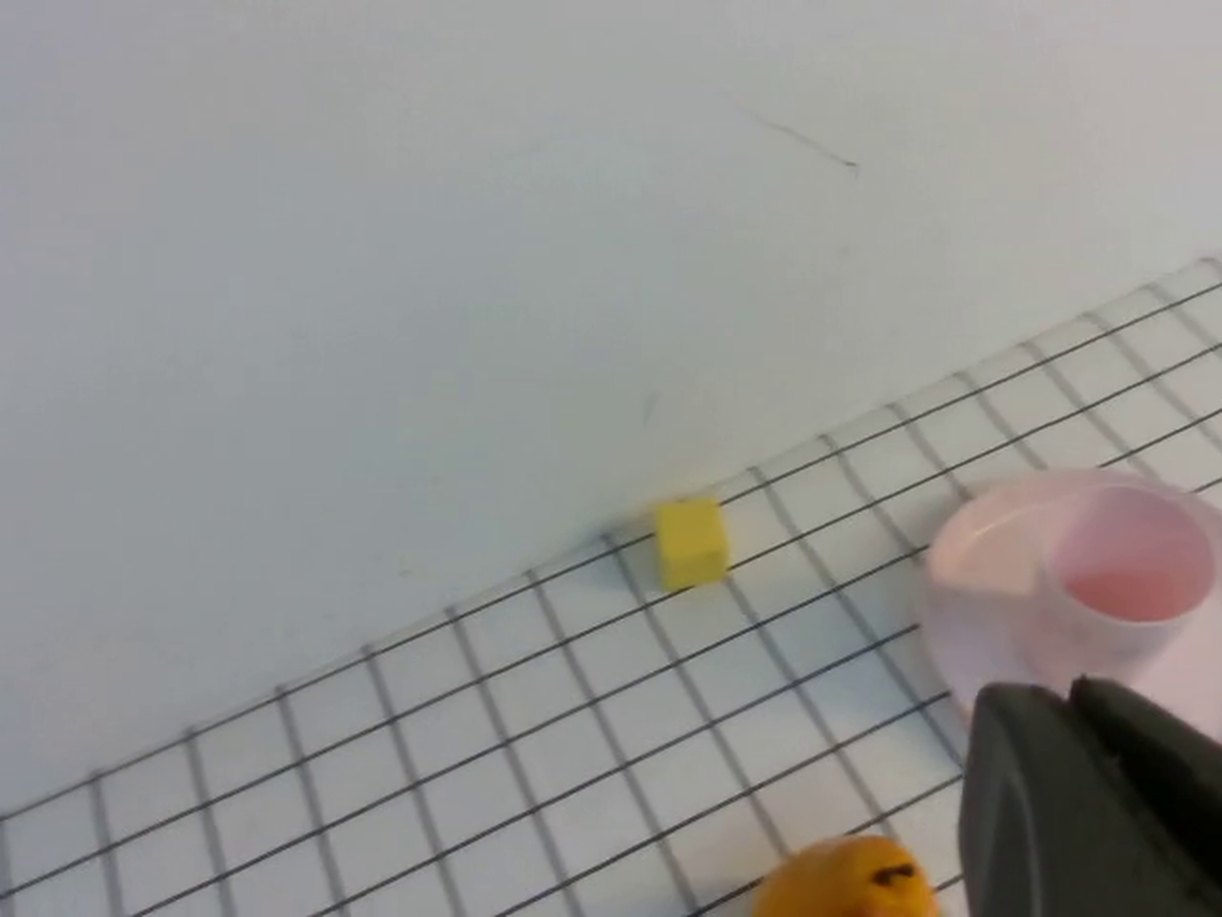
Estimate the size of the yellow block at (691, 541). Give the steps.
Real size ~ 4.8 cm
Edges: (687, 501), (697, 584)
Size in pixels = sqrt((697 - 687)**2 + (584 - 501)**2) = 84 px
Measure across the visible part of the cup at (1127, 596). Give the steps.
Real size ~ 8.8 cm
Edges: (1054, 527), (1171, 638)
Size in pixels = sqrt((1171 - 1054)**2 + (638 - 527)**2) = 161 px
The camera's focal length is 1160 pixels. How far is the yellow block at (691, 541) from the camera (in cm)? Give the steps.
Depth = focal length * real size / size in pixels = 1160 * 4.8 / 84 = 66.3 cm
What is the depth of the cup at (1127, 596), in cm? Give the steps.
Depth = focal length * real size / size in pixels = 1160 * 8.8 / 161 = 63.4 cm
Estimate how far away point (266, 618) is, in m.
0.601
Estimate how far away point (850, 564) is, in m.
0.679
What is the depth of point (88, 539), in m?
0.510
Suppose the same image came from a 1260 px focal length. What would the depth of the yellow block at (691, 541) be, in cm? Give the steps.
Depth = focal length * real size / size in pixels = 1260 * 4.8 / 84 = 72.0 cm
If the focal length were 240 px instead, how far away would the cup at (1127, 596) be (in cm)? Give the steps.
Depth = focal length * real size / size in pixels = 240 * 8.8 / 161 = 13.1 cm
